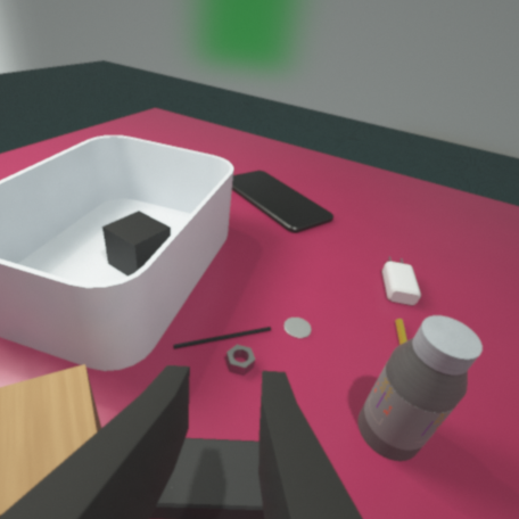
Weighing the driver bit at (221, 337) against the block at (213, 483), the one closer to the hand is the block.
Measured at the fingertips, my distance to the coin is 19.5 cm.
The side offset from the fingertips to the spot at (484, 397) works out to 18.4 cm to the right.
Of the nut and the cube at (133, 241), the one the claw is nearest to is the nut.
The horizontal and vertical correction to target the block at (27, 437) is 8.9 cm to the left and 3.1 cm down.
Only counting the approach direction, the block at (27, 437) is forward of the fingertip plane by 2.4 cm.
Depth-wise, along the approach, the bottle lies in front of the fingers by 7.0 cm.
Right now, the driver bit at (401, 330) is 24.1 cm from the gripper tips.
